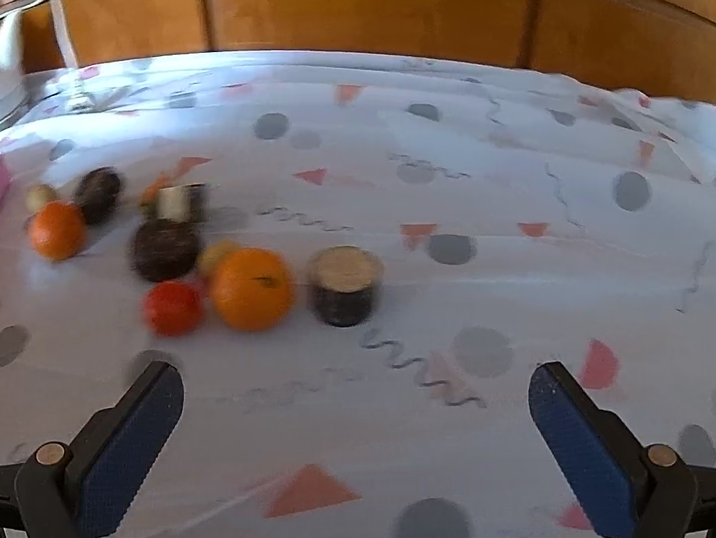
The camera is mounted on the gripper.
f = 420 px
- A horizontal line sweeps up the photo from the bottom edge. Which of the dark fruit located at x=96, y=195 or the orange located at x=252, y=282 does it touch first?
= the orange
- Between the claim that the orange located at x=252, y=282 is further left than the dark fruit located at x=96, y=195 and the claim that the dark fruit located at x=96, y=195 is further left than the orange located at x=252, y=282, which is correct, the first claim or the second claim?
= the second claim
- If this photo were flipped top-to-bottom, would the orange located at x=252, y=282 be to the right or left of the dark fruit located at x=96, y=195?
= right
